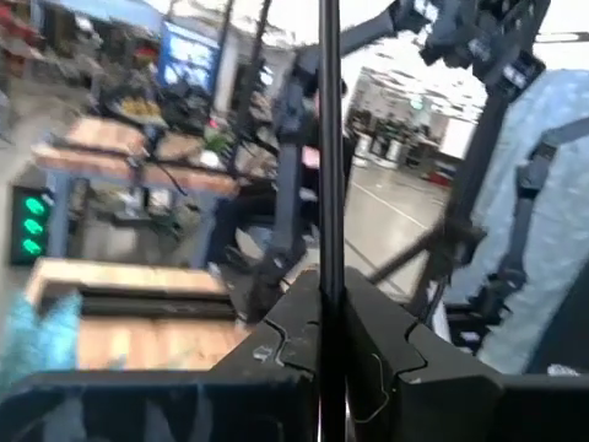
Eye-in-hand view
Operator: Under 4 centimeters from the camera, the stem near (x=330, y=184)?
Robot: No
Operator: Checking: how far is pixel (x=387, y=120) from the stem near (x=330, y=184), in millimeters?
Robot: About 4896 millimeters
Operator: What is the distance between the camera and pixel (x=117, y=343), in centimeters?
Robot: About 59.7 centimeters
